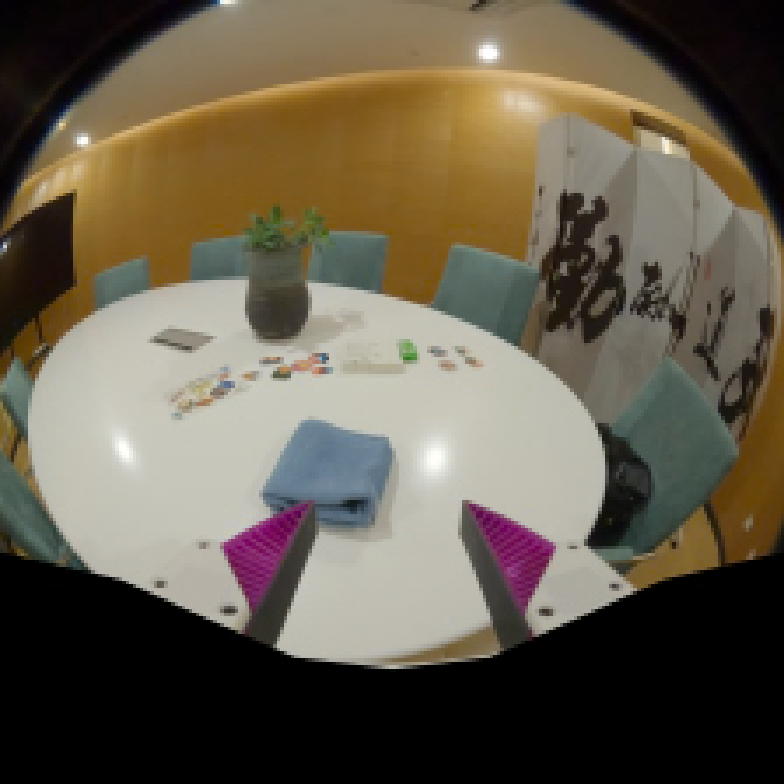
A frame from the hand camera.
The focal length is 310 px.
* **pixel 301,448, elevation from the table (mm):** 52
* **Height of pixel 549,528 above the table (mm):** 0
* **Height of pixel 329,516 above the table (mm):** 27
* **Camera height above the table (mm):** 403
